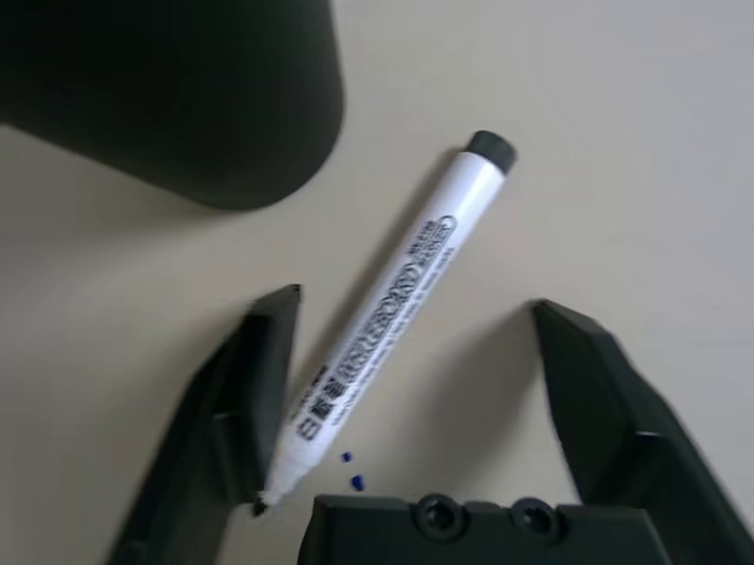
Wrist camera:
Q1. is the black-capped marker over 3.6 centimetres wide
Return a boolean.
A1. False

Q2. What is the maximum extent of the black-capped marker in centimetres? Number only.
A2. 12.1

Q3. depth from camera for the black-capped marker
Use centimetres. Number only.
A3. 12.4

